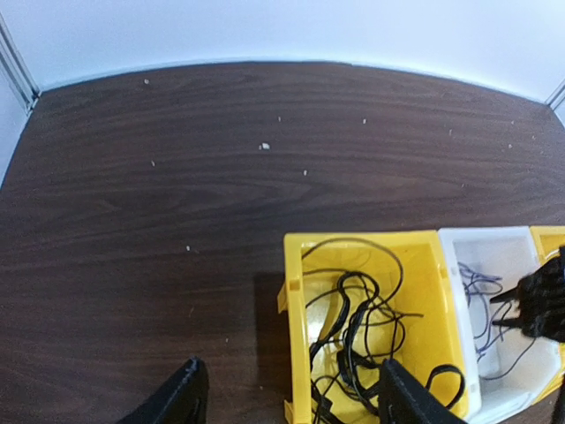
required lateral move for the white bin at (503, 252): right
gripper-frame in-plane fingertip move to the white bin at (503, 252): 20 centimeters right / 3 centimeters down
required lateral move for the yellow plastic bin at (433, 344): right
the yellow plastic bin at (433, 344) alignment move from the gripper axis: 11 centimeters right / 8 centimeters down
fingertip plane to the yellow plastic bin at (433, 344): 8 centimeters
